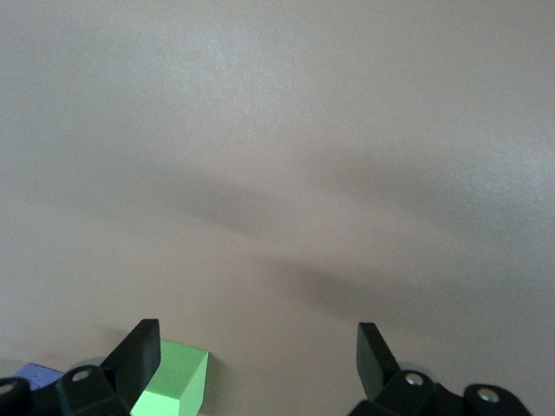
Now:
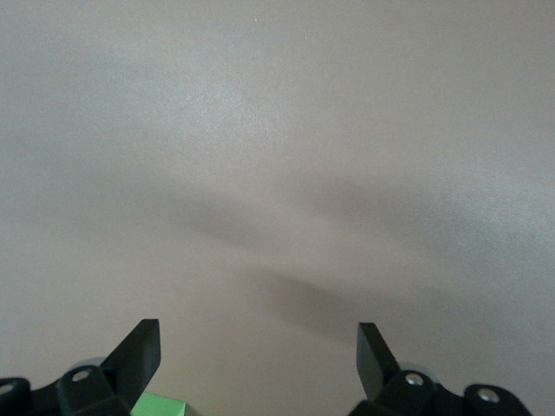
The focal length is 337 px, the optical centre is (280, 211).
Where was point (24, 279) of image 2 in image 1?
[50, 232]
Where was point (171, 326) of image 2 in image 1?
[192, 276]
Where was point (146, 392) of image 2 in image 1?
[170, 341]
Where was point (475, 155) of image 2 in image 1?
[510, 91]
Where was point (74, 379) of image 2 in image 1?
on the gripper
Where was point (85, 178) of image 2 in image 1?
[102, 129]
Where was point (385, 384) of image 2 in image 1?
on the gripper
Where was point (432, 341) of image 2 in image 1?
[457, 290]
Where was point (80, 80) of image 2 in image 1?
[92, 25]
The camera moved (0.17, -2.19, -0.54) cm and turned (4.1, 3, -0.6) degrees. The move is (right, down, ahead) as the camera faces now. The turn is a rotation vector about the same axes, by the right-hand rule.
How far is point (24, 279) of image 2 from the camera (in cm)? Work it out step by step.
Match in image 1: (50, 232)
Lens distortion: small
With the camera's turn undone = (50, 232) rotated by (-4.1, -3, 0.6) degrees = (21, 255)
Disparity in y = 255 − 279 = -24 px
Pixels from centre = 255 − 211 = 44 px
Depth = (focal length × move down − pixels from centre × move ahead) ÷ disparity = (337 × (-2.19) − 44 × (-0.54)) ÷ (-24) = (-738.03 − (-23.76)) ÷ (-24) = -714.27 ÷ (-24) = 29.8 cm
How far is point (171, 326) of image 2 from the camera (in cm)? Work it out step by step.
Match in image 1: (192, 276)
Lens distortion: small
With the camera's turn undone = (192, 276) rotated by (-4.1, -3, 0.6) degrees = (170, 302)
Disparity in y = 302 − 326 = -24 px
Pixels from centre = 302 − 211 = 91 px
Depth = (focal length × move down − pixels from centre × move ahead) ÷ disparity = (337 × (-2.19) − 91 × (-0.54)) ÷ (-24) = (-738.03 − (-49.14)) ÷ (-24) = -688.89 ÷ (-24) = 28.7 cm
